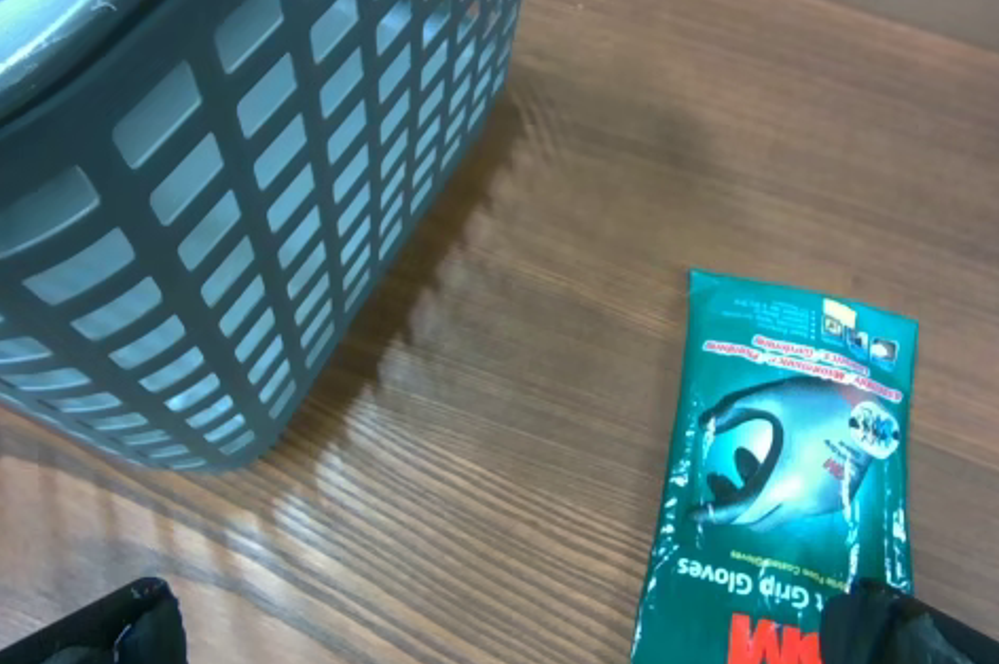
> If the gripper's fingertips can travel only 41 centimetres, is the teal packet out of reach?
no
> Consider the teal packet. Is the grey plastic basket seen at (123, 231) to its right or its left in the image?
left
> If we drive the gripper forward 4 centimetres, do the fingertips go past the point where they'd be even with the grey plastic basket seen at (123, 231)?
no
